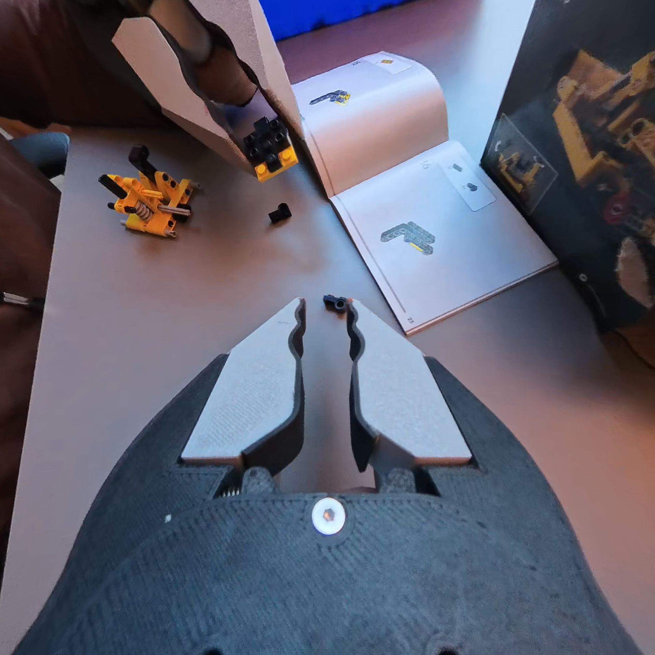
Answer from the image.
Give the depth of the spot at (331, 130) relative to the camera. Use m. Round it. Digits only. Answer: 0.19
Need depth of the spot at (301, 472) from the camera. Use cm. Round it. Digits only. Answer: 15
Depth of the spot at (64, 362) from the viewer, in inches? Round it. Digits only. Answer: 8
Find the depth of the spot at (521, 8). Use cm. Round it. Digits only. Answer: 24
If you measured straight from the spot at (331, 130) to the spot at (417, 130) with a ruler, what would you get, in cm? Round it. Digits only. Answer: 6
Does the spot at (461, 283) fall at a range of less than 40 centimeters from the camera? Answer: yes
